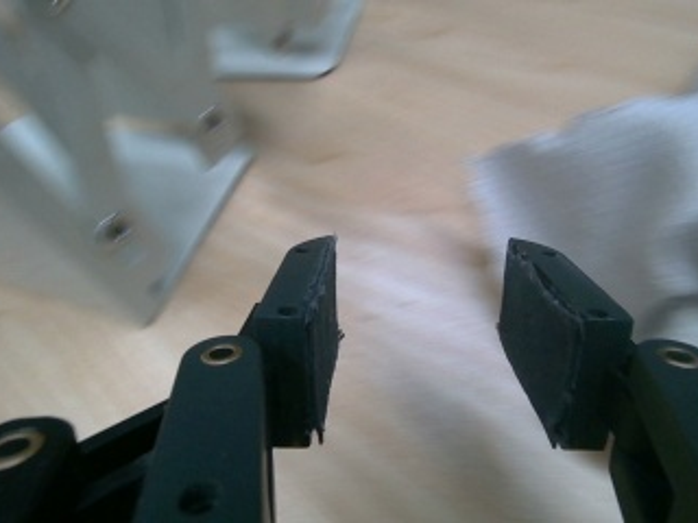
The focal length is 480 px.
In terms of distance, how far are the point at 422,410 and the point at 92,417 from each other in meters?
0.10

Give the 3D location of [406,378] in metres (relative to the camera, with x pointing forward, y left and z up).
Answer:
(0.138, -0.017, -0.034)

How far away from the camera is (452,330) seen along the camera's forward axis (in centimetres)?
14.4

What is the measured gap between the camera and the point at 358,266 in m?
0.16

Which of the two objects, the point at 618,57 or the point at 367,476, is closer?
the point at 367,476

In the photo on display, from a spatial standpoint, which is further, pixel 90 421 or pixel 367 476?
pixel 90 421

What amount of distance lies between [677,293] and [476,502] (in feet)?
0.23

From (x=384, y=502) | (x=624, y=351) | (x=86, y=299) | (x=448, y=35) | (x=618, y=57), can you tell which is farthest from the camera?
(x=448, y=35)

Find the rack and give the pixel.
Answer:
(83,140)

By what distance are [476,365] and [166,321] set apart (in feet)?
0.34

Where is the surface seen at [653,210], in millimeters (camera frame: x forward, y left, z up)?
(107, -72, 12)

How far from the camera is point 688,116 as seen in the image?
0.11 meters

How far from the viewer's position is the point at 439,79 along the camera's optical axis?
0.709ft

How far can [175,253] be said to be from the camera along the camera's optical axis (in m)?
0.18

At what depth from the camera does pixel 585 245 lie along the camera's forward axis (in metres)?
0.13

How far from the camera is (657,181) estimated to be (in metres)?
0.11

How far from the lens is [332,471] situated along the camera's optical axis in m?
0.13

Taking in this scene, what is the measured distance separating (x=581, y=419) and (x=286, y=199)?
0.451ft
